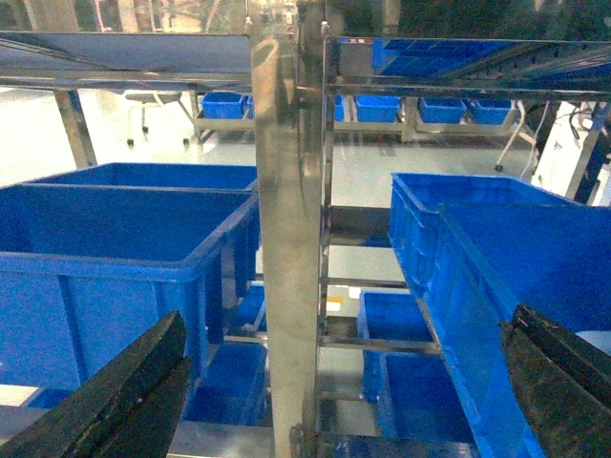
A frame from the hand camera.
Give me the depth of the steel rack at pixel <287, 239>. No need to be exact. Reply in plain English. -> I'd say 0.24 m.
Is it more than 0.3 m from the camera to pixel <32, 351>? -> Yep.
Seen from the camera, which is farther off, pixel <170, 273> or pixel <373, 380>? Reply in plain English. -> Pixel <373, 380> is further.
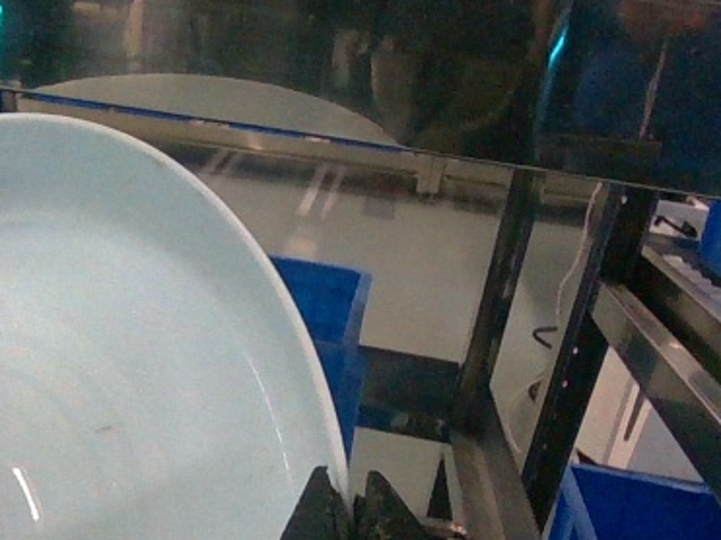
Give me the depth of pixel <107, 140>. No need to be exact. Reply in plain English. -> I'd say 0.14 m.
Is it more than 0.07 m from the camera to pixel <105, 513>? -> Yep.
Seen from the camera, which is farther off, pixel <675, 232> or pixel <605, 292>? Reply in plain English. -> Pixel <675, 232> is further.
